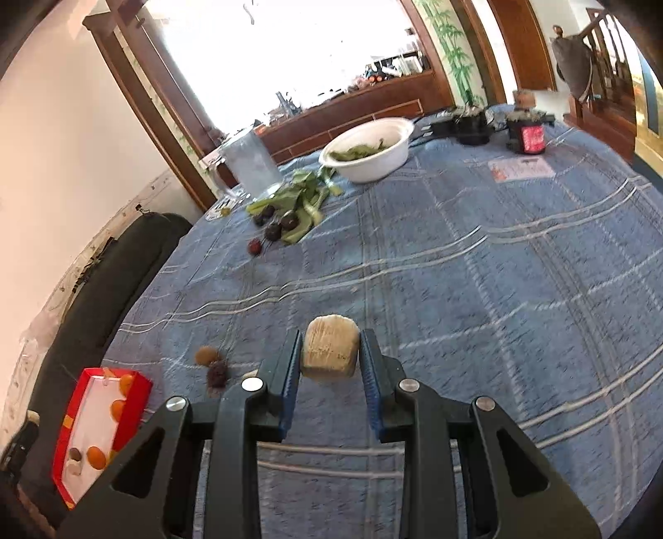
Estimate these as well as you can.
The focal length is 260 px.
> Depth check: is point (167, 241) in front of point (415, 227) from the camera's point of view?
No
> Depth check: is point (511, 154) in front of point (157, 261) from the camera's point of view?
Yes
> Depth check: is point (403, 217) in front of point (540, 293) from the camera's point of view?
No
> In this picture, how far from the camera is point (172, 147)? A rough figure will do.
The photo places point (172, 147) at a depth of 1.21 m.
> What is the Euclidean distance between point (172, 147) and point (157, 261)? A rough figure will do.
From point (172, 147) to point (157, 261) it is 0.73 m.
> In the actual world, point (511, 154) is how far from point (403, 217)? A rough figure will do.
The vector from point (511, 154) to point (403, 217) has a length of 0.20 m.
